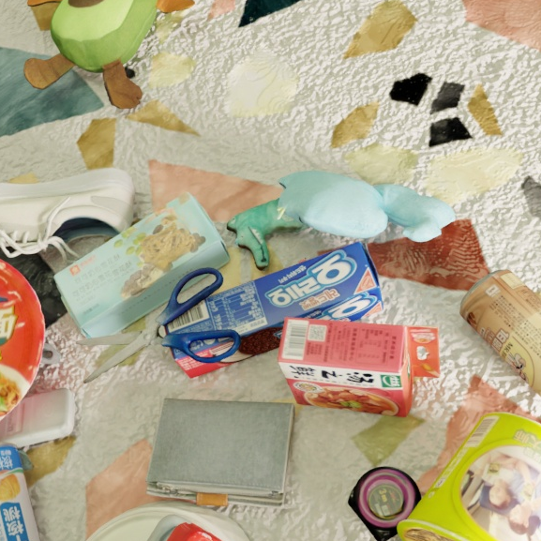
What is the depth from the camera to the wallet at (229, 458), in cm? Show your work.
Opposite edges: (151, 452), (290, 451)
Physical span across the line of sight ≈ 13.0 cm
Span in pixels = √((290 − 151)² + (452 − 451)²) = 139 px
Focal length ≈ 860 px
Distance from the camera = focal length × physical span ÷ span in pixels = 860 × 13.0 ÷ 139 = 80.4 cm
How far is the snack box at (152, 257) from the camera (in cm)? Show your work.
Opposite edges: (68, 313), (213, 224)
Physical span across the line of sight ≈ 17.8 cm
Span in pixels = √((213 − 68)² + (313 − 224)²) = 170 px
Distance from the camera = focal length × physical span ÷ span in pixels = 860 × 17.8 ÷ 170 = 90.0 cm
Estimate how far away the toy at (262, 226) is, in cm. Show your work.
Opposite edges: (278, 200), (236, 243)
Physical span across the line of sight ≈ 6.2 cm
Span in pixels = √((278 − 236)² + (243 − 200)²) = 60 px
Distance from the camera = focal length × physical span ÷ span in pixels = 860 × 6.2 ÷ 60 = 88.9 cm
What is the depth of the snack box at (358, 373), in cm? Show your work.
Opposite edges: (278, 362), (439, 373)
Physical span across the line of sight ≈ 14.1 cm
Span in pixels = √((439 − 278)² + (373 − 362)²) = 161 px
Distance from the camera = focal length × physical span ÷ span in pixels = 860 × 14.1 ÷ 161 = 75.3 cm
